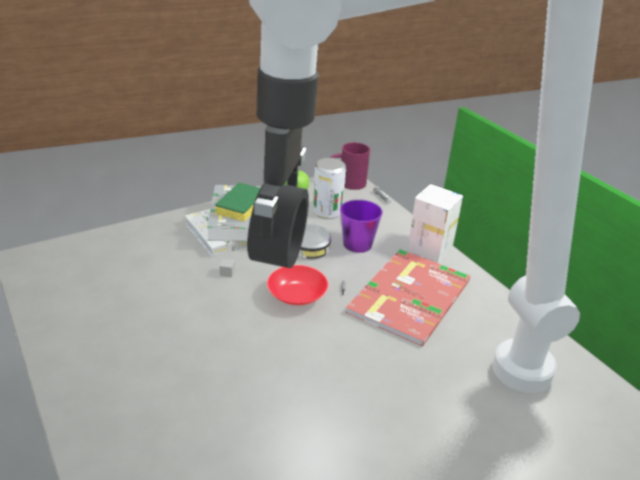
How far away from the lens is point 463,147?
5.764 feet

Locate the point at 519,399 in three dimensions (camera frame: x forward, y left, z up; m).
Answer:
(1.007, -0.315, -0.252)

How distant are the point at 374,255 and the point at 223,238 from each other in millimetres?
310

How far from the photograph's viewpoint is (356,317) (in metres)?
1.15

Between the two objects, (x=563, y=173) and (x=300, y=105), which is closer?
(x=300, y=105)

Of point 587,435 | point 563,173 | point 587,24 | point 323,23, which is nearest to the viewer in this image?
point 323,23

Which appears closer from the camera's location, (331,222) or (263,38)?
(263,38)

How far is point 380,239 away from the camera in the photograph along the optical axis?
4.469ft

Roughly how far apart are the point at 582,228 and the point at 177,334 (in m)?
0.95

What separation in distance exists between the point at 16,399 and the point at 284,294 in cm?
134.1

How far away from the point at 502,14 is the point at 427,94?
706 mm

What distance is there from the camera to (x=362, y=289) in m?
1.20

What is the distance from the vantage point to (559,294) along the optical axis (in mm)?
928

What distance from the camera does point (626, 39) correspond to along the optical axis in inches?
188.60

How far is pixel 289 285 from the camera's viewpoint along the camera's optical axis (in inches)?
47.57

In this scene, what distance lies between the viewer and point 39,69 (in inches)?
130.04

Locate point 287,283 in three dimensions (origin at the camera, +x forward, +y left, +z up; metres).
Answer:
(1.211, 0.062, -0.083)
